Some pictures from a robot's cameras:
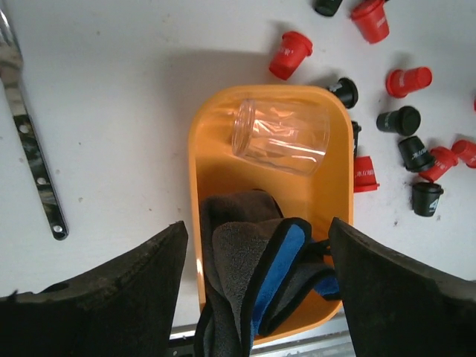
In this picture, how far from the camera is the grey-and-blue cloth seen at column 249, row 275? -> 217 millimetres
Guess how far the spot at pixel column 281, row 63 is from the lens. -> 296 millimetres
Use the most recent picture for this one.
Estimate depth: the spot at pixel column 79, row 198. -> 272 millimetres
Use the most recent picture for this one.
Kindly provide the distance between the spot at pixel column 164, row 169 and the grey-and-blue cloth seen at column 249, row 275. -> 140 millimetres
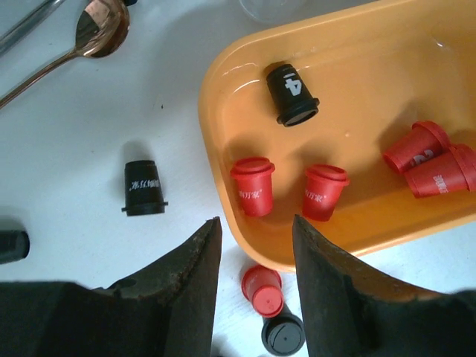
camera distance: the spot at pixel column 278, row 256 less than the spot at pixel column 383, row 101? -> yes
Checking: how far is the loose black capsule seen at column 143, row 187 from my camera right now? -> 223 millimetres
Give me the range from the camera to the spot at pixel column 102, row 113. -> 241 millimetres
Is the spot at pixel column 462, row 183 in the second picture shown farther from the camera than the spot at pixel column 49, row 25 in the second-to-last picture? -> no
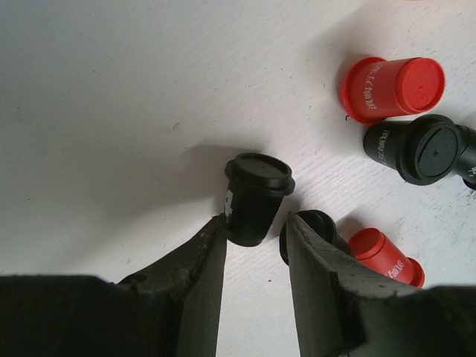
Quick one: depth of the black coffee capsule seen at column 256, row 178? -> 133 millimetres
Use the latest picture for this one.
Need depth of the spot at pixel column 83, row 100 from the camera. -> 137 millimetres
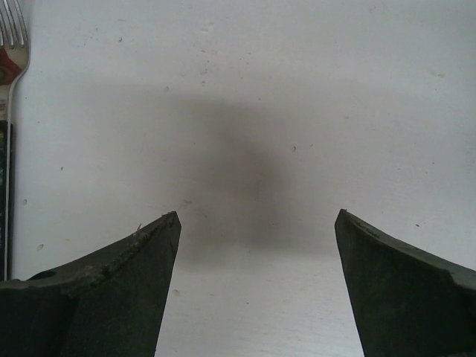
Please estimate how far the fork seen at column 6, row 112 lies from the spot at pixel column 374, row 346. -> 252 millimetres
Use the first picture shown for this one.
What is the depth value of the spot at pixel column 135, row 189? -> 288 millimetres
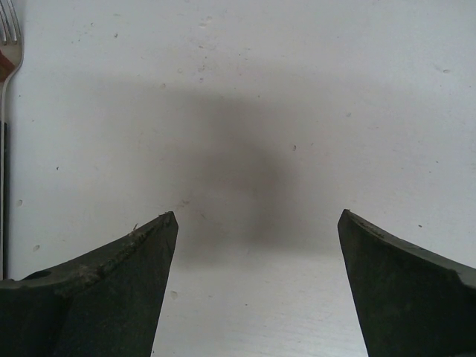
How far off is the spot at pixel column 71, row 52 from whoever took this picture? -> 204 millimetres
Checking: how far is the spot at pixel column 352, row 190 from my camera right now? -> 194 millimetres
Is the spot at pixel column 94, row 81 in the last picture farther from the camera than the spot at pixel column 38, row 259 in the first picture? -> no
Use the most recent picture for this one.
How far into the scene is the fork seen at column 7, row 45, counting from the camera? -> 202 millimetres
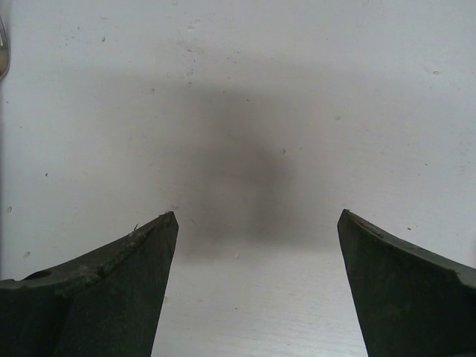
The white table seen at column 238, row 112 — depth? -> 201 millimetres
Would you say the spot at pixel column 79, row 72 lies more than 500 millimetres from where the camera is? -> no
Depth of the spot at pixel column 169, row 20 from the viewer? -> 208 millimetres
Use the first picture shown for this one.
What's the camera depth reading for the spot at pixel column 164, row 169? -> 294 millimetres
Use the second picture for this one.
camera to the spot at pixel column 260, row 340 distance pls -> 271 millimetres
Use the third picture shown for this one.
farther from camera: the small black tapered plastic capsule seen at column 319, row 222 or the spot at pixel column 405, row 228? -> the spot at pixel column 405, row 228
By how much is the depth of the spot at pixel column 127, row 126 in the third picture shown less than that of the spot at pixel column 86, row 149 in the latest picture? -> 53 millimetres
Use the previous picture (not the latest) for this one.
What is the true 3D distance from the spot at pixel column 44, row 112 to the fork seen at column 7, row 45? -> 56 millimetres
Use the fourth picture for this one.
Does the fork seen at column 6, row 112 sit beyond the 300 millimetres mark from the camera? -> no
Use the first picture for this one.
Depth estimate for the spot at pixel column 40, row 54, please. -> 246 millimetres
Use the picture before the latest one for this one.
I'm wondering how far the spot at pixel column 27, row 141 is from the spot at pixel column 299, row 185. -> 186 millimetres
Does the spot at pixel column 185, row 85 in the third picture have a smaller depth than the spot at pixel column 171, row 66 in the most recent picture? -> yes
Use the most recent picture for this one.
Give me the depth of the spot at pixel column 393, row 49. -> 208 millimetres
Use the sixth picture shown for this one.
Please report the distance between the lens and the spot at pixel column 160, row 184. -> 195 millimetres
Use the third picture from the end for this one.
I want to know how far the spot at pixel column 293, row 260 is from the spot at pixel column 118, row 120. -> 154 millimetres
